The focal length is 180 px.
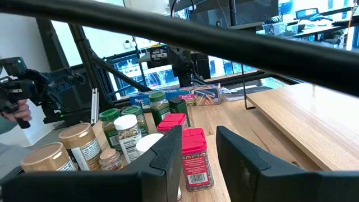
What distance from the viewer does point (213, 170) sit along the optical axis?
330mm

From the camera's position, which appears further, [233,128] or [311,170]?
[233,128]

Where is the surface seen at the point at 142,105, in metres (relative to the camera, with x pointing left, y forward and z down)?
(0.154, 0.695, 0.013)

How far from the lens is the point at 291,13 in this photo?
292.6 centimetres

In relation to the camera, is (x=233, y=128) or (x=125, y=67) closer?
(x=233, y=128)

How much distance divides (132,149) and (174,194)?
11.76 inches

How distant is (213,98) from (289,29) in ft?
6.456

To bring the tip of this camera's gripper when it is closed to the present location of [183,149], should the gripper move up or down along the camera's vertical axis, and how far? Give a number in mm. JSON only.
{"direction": "down", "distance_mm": 52}

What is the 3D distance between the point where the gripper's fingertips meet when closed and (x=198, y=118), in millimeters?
432

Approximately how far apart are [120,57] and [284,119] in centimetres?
329.4

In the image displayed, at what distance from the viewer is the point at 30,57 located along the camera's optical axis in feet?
7.206

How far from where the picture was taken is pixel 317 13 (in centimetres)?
300.8

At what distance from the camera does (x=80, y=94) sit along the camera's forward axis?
7.974ft

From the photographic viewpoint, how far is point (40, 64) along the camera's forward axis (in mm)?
2298

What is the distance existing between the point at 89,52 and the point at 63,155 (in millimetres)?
526

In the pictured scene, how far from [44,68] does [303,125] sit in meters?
2.898

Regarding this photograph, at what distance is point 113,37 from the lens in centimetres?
317.8

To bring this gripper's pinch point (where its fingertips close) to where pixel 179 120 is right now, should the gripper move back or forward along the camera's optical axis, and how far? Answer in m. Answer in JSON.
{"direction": "forward", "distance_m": 0.257}

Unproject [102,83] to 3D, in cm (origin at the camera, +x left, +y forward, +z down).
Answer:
(34.0, 76.4, -8.0)

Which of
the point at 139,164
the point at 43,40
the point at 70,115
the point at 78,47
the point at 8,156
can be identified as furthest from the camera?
the point at 8,156

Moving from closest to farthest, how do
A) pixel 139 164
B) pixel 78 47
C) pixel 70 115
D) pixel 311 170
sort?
pixel 139 164, pixel 311 170, pixel 78 47, pixel 70 115

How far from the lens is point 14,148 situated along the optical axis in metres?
2.582

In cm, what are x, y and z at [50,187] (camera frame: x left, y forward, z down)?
(2.6, 3.5, 1.7)

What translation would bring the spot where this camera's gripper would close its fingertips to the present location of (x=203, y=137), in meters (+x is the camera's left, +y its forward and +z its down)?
(-0.021, 0.180, 0.038)

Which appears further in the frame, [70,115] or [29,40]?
[29,40]

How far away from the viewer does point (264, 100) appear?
0.466m

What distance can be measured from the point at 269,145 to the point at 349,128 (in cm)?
12.9
